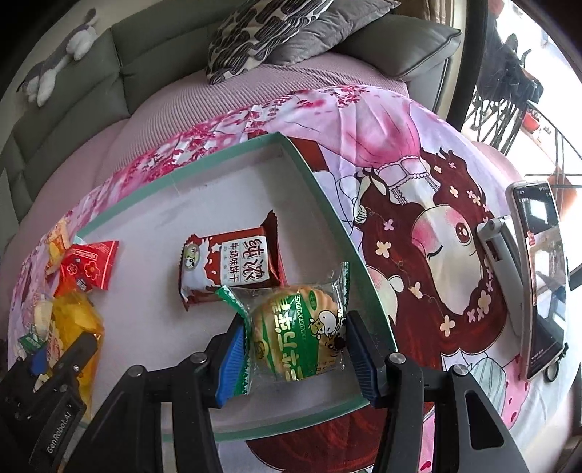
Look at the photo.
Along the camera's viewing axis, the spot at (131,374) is 5.8 centimeters out.
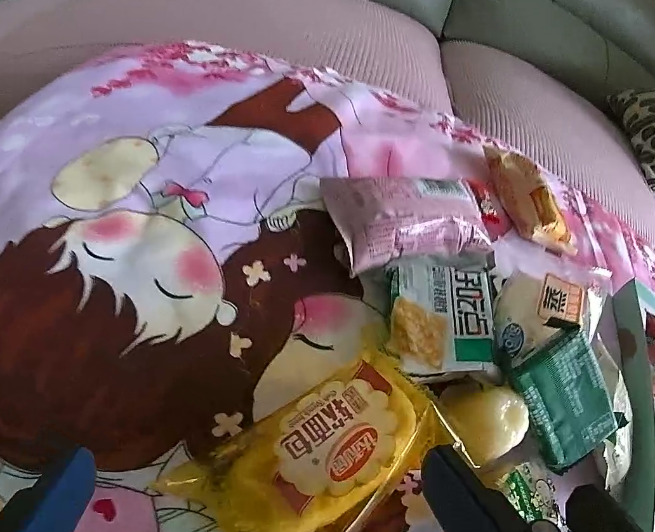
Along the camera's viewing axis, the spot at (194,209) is 19.6 centimeters out.
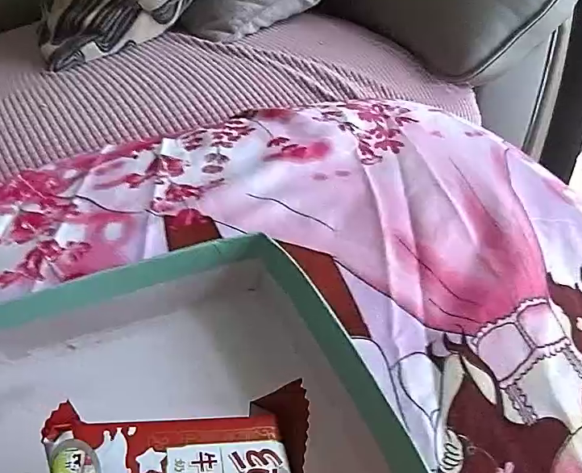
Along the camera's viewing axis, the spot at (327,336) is 17.6 centimeters out.
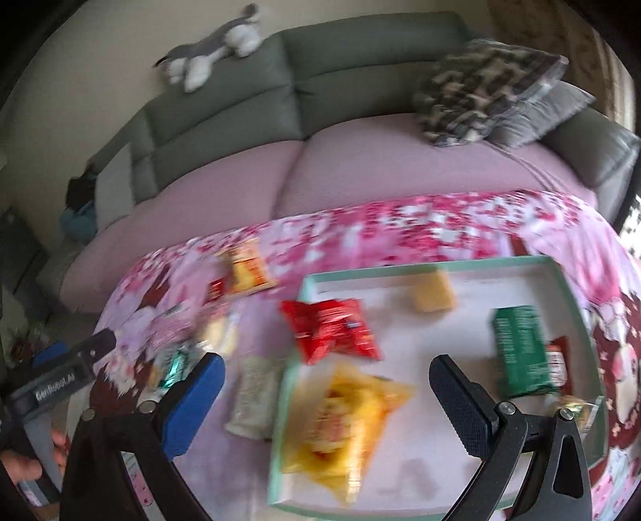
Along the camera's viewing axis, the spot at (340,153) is 52.2 centimeters out.
